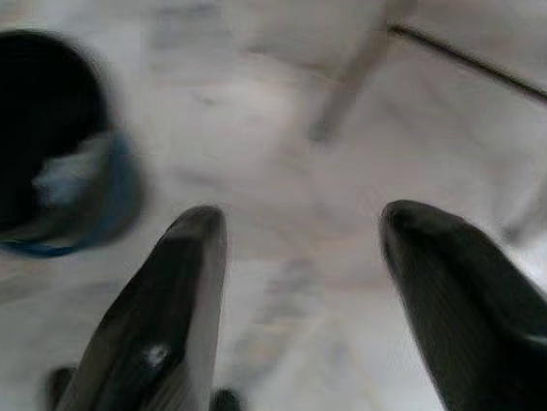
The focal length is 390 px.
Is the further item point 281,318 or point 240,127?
point 240,127

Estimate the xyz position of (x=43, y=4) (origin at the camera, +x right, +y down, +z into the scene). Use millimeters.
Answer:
(-513, -449, 843)

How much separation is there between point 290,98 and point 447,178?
379mm

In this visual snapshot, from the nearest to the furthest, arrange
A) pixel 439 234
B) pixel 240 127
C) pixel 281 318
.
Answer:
pixel 439 234 < pixel 281 318 < pixel 240 127

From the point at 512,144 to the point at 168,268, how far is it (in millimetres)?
978

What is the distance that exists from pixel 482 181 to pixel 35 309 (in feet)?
3.25

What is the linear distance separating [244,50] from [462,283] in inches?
34.19

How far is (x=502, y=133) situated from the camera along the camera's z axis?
2.850ft

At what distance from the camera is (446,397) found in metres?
0.08

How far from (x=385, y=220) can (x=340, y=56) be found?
84.4cm

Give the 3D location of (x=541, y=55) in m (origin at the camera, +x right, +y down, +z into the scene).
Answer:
(0.604, -0.339, 0.890)

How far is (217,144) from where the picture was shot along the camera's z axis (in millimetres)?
832

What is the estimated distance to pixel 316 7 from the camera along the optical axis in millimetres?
873

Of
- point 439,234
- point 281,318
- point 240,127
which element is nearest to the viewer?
point 439,234

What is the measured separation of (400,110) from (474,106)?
0.17 metres

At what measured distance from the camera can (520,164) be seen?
0.86m

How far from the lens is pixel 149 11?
85.0 centimetres

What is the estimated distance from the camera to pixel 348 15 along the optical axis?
87.5 cm

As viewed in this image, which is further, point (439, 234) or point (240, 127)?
point (240, 127)

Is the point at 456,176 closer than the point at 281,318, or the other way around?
the point at 281,318

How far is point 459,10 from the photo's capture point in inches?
35.16

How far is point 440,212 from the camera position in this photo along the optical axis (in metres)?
0.08

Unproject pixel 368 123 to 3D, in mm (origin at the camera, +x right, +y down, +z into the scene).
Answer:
(204, -178, 855)
